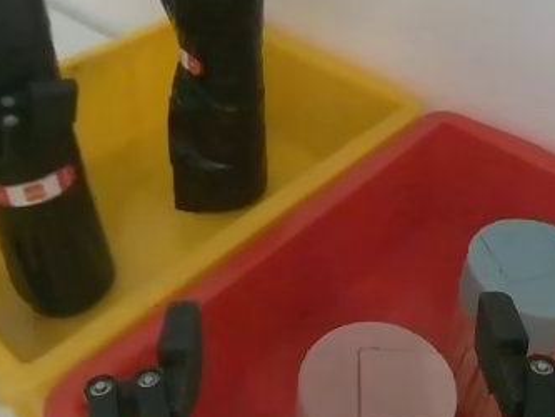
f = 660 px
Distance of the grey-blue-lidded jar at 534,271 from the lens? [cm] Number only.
23.5
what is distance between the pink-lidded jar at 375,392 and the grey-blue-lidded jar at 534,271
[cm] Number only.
8.0
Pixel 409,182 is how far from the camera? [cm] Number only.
32.8
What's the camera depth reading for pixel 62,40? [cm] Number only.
51.8
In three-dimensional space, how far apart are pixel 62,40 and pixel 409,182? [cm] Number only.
32.6
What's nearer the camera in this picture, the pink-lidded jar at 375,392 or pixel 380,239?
pink-lidded jar at 375,392
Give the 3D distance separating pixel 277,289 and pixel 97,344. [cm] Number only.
7.9
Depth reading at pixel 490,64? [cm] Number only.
32.4
